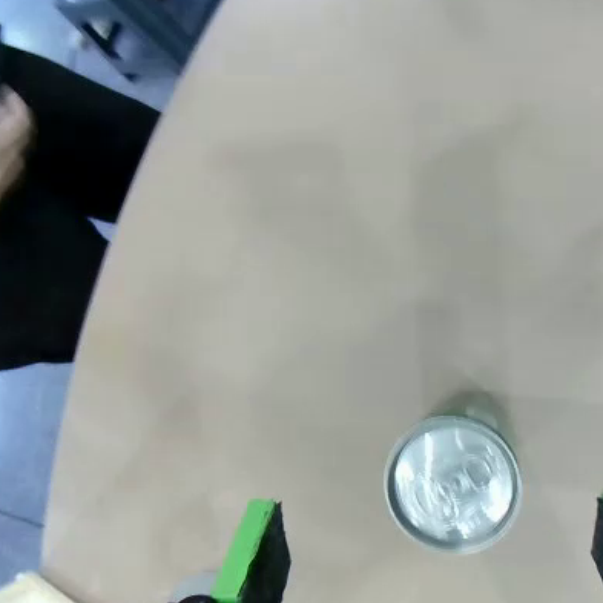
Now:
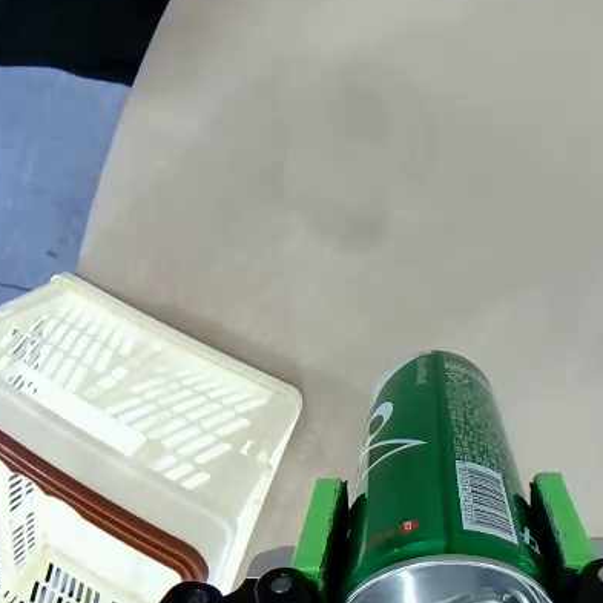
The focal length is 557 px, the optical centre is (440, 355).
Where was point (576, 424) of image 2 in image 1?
out of view
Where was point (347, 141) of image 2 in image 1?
[267, 472]
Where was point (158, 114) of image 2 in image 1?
[91, 433]
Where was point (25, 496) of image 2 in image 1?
out of view
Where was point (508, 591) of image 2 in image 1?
moved
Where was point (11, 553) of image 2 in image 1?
out of view
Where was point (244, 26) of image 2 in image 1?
[156, 347]
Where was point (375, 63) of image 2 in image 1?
[283, 387]
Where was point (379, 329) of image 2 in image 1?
out of view
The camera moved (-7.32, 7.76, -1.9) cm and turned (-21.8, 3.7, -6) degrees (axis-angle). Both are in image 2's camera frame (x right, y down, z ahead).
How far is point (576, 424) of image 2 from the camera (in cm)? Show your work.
Match in image 1: out of view, so can't triangulate
Estimated depth ≈ 43.3 cm
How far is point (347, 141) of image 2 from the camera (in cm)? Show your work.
Match in image 1: (267, 472)
Lens distortion: too large to triangulate
Estimated depth ≈ 36.2 cm
